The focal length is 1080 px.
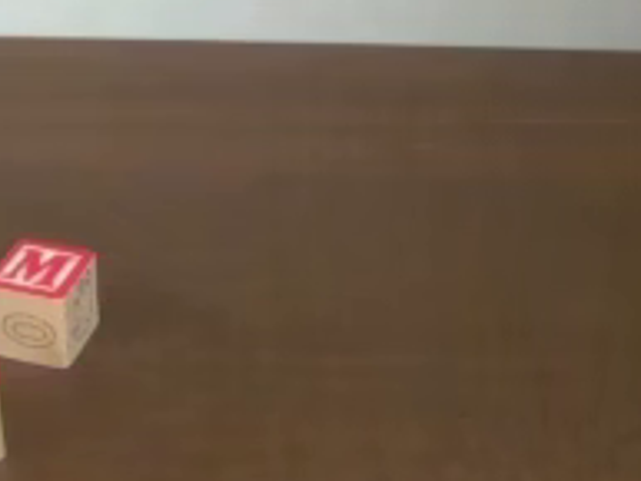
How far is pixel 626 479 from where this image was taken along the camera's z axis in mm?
348

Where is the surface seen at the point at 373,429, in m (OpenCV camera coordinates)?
(0.016, 0.061, 0.358)

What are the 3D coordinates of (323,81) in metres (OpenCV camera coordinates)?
(0.001, -0.086, 0.582)

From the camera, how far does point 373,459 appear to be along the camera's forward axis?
0.346m

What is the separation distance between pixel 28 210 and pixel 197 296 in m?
0.096

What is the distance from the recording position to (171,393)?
36.6cm

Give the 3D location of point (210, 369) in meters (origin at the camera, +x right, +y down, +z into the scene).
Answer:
(-0.039, 0.045, 0.377)

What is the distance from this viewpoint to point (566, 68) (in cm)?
61.7

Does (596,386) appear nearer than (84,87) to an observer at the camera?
Yes

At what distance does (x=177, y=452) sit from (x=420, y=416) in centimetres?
8.1

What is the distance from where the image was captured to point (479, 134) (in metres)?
0.542

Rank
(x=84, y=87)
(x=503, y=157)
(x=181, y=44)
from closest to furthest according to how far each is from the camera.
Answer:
(x=503, y=157) < (x=84, y=87) < (x=181, y=44)

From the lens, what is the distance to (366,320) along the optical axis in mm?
408

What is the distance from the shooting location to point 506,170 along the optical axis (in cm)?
51.0

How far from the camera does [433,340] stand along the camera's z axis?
0.399 m

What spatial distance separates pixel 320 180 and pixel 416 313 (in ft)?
0.342

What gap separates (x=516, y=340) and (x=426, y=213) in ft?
0.293

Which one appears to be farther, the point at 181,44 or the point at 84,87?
the point at 181,44

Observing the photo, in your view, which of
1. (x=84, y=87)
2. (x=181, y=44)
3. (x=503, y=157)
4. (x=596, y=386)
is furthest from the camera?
(x=181, y=44)

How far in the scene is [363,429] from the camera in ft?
1.172

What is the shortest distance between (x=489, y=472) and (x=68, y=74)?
33.6cm
